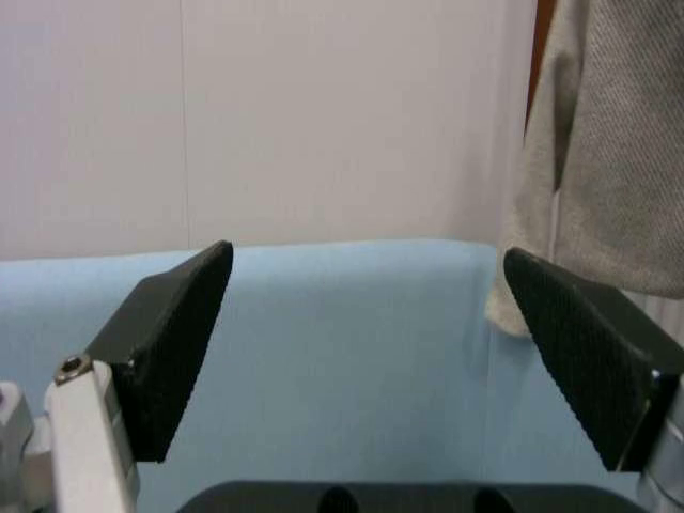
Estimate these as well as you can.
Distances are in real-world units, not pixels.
As the crow flies, the spot at pixel 232,113 to the spot at pixel 280,470 is 48.0 centimeters.
As the crow flies, the spot at pixel 56,202 to the spot at pixel 264,304 is 34.3 centimeters.
As the crow flies, the spot at pixel 134,92 to the spot at pixel 161,125 is 5.2 centimeters.
The distance between the camera and the spot at pixel 327,428 comes out to 64.0 centimeters.
The distance between the camera and the spot at pixel 264,304 comes out to 58.0 centimeters.
The spot at pixel 280,470 appears at a camera distance of 61.5 centimeters.
